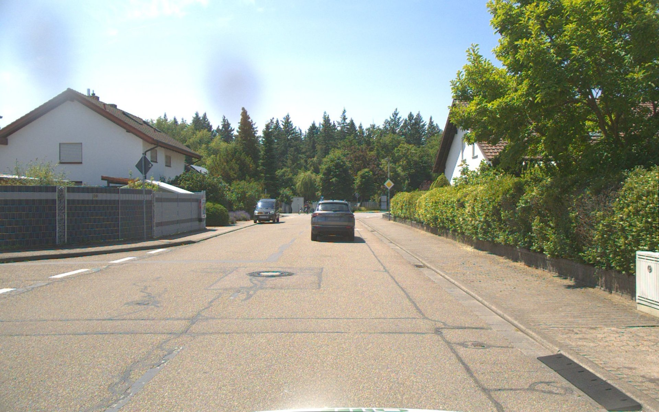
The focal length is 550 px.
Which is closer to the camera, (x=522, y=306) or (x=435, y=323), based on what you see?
(x=435, y=323)

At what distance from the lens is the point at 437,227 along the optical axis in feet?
80.9

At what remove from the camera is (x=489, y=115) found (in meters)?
11.0

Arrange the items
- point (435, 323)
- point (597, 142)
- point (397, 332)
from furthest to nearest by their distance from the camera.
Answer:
1. point (597, 142)
2. point (435, 323)
3. point (397, 332)

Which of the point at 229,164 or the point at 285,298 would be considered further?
the point at 229,164

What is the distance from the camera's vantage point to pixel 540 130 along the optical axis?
13.6 m

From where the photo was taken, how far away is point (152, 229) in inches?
907

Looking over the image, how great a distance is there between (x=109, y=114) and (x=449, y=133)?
2270 centimetres

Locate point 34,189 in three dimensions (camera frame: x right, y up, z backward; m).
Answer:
(-9.38, 0.39, -17.27)

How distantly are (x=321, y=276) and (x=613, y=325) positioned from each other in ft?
18.9

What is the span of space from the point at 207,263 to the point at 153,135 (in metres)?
26.8

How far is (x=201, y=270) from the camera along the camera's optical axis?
12202 millimetres

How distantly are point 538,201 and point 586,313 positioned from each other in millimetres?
4575

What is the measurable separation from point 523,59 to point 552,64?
1.78 ft

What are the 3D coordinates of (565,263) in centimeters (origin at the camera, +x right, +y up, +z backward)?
(466, -117, -1118)

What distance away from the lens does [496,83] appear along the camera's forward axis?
1153 cm

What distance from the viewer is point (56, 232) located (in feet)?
59.2

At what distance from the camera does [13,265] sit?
13.2 metres

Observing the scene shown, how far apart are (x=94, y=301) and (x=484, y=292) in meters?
6.23

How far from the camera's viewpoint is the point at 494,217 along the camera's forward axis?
48.7 ft

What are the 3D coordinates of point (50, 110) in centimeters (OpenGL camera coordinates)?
(-1847, 572, -3601)

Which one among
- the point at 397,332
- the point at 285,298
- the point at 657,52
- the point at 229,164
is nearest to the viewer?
the point at 397,332

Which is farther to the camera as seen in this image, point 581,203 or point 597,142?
point 597,142
